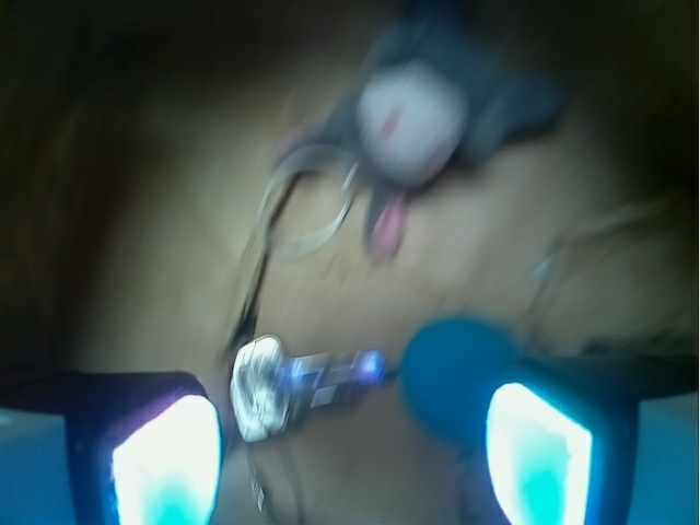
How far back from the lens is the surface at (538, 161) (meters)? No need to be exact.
Approximately 0.12 meters.

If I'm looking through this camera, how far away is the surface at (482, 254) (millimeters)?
Somewhere near 130 millimeters.

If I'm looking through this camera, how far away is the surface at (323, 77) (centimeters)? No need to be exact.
The depth is 13 centimeters.

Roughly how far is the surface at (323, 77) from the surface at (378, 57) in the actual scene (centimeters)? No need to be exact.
~4 centimeters

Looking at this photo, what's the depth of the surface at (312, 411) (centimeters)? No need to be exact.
It's roughly 14 centimeters from the lens.

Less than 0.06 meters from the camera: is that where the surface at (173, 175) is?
No.

